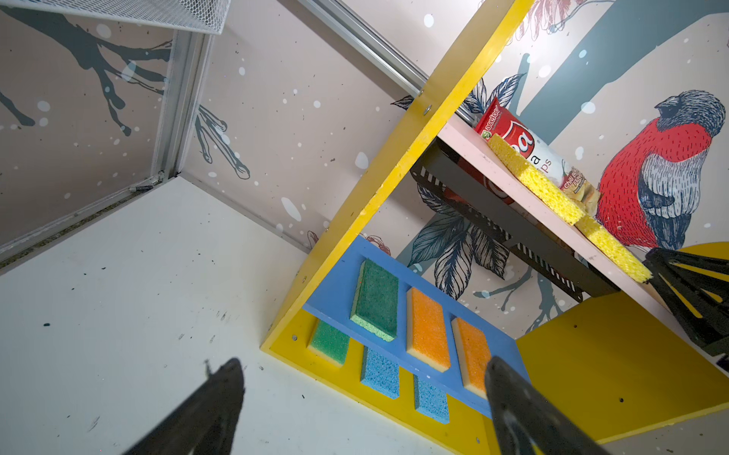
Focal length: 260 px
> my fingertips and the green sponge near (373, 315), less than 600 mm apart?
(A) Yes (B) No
(A)
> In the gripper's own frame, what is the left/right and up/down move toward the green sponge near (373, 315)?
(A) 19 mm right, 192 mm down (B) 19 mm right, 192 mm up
(A)
